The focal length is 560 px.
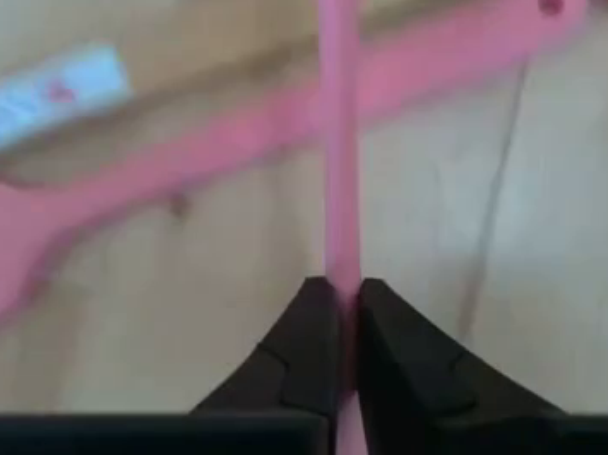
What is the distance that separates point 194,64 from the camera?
13.4 cm

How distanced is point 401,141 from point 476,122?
19 mm

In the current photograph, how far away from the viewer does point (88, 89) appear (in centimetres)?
12.9

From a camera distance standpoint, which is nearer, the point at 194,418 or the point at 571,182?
the point at 194,418

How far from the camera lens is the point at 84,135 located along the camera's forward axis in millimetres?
136

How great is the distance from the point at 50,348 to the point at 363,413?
0.283ft

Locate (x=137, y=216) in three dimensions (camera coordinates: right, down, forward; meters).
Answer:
(-0.041, -0.003, 0.136)

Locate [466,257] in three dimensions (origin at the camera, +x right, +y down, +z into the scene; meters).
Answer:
(0.040, 0.007, 0.139)

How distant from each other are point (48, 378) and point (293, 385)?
0.096 metres

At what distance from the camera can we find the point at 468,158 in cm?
13.8

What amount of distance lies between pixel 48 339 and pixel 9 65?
68 millimetres

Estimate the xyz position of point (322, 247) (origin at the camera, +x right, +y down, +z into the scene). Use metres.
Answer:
(0.005, 0.005, 0.137)

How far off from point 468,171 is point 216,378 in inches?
3.15

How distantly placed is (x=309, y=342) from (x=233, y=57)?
84 millimetres

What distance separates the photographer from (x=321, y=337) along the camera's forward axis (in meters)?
0.076

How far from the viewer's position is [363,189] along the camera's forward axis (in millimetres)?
137

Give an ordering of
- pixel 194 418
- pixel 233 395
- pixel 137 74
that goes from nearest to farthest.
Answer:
pixel 194 418 → pixel 233 395 → pixel 137 74

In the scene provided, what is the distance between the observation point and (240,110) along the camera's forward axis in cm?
13.6

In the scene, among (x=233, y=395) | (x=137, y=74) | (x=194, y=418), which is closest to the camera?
(x=194, y=418)

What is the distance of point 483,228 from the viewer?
0.455ft

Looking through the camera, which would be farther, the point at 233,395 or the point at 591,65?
the point at 591,65

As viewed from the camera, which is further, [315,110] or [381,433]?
[315,110]

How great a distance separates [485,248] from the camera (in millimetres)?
139
